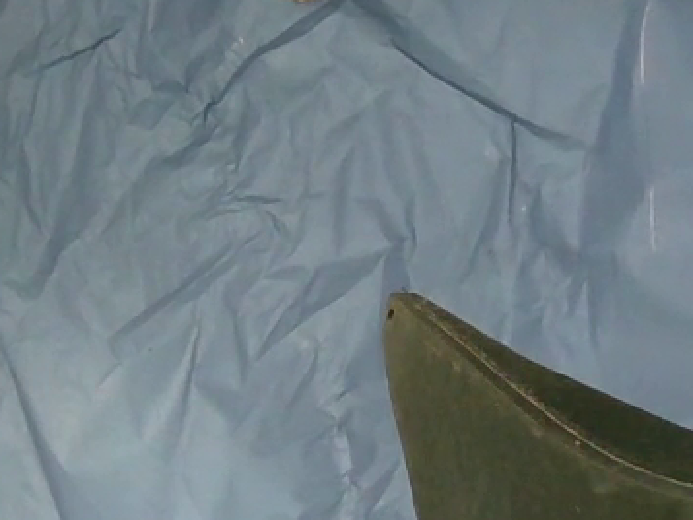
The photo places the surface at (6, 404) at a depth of 46 cm.
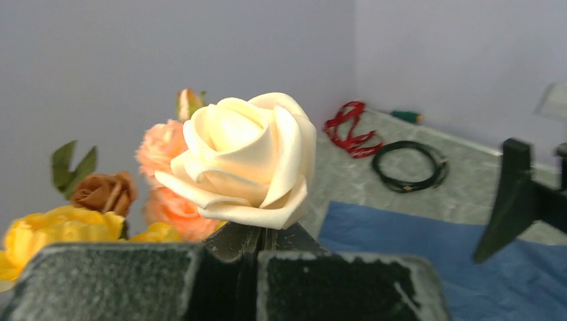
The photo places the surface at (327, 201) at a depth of 69 cm.
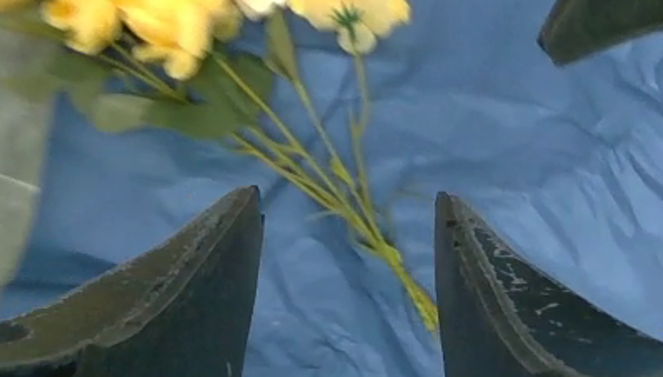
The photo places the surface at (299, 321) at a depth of 42 cm.
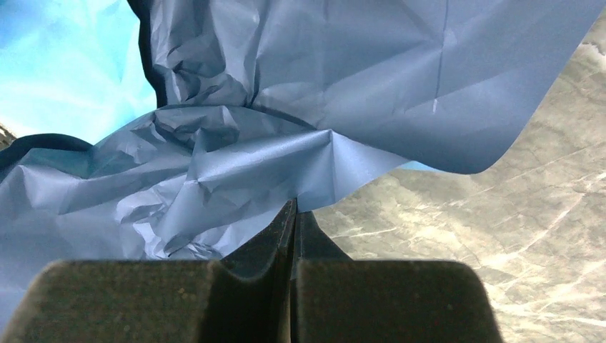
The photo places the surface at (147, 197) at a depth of 15 cm.
